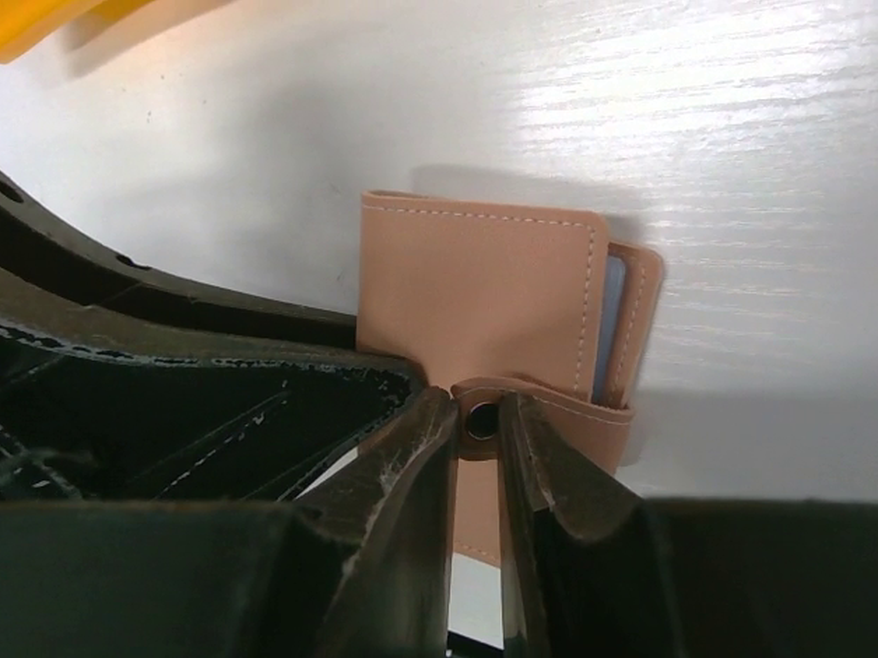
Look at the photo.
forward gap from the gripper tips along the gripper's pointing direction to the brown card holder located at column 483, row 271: 3.2 cm
